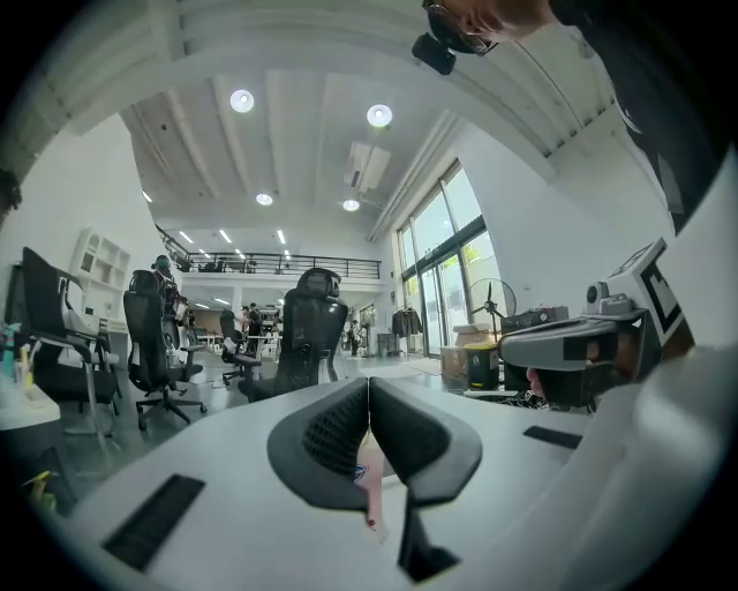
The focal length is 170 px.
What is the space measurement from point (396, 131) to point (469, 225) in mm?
2744

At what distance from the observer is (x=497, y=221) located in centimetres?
243.9

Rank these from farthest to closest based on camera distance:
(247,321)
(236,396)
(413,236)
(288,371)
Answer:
(413,236)
(247,321)
(236,396)
(288,371)

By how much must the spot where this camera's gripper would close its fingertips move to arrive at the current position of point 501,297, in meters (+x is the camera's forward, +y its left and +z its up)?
(2.381, -2.215, -0.007)

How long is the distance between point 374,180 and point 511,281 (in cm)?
445.6

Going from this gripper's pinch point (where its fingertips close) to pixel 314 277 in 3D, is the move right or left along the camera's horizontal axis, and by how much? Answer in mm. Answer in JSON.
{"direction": "left", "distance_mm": 308}

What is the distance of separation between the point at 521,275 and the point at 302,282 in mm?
2892

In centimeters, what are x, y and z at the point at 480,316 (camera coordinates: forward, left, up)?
(313.6, -226.9, -46.6)

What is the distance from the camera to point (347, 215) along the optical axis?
6084 mm

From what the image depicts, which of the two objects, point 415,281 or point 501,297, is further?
point 415,281

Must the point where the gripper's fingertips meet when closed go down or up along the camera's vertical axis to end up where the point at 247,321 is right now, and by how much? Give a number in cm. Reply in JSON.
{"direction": "down", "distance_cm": 78.8}

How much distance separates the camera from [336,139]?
3327mm

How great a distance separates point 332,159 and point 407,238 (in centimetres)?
352.3

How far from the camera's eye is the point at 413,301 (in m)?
5.591

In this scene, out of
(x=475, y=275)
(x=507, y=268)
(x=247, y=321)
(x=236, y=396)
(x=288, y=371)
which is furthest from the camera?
(x=247, y=321)

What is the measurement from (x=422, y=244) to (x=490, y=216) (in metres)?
2.680

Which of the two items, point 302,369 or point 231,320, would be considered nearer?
point 302,369

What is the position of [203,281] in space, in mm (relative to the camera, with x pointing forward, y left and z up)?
(4728, 5603, 431)

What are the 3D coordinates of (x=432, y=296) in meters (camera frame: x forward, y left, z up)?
(4.674, -1.832, -0.069)

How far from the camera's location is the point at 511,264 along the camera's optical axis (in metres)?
2.251

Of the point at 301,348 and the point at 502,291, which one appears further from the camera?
the point at 502,291

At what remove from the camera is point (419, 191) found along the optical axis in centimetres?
442.0

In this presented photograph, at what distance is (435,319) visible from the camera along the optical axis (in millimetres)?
4543

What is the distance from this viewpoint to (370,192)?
16.945 ft

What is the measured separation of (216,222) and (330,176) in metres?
4.613

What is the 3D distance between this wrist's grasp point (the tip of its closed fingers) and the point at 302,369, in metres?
0.915

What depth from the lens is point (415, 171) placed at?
392.8 cm
